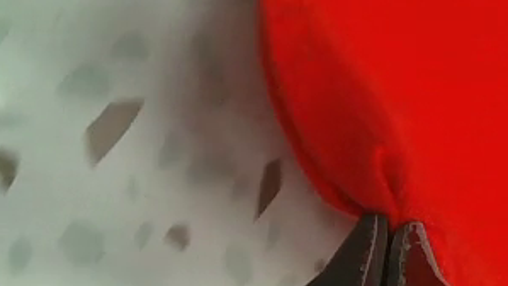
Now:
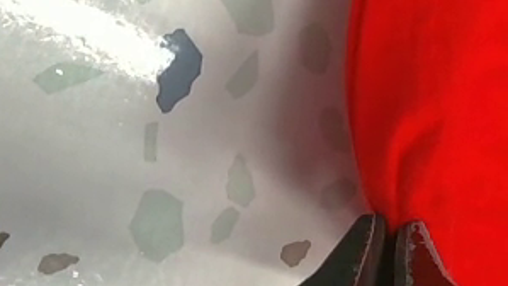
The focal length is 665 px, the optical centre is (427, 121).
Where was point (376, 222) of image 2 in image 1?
on the gripper
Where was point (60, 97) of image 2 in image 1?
out of view
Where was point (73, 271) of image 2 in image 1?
out of view
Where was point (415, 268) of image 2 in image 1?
on the gripper
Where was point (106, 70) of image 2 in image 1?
out of view
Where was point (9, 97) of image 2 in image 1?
out of view
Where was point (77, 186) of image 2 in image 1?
out of view
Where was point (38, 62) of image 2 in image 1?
out of view
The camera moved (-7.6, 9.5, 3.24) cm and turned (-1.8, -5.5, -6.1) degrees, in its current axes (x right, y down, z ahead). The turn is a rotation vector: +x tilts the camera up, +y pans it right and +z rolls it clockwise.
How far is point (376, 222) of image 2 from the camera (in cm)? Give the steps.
Same point in image 1: it moves with the camera, so can't triangulate
Depth by eye ≈ 13.8 cm
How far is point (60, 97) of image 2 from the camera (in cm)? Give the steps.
Same point in image 1: out of view, so can't triangulate
Depth by eye ≈ 15.7 cm
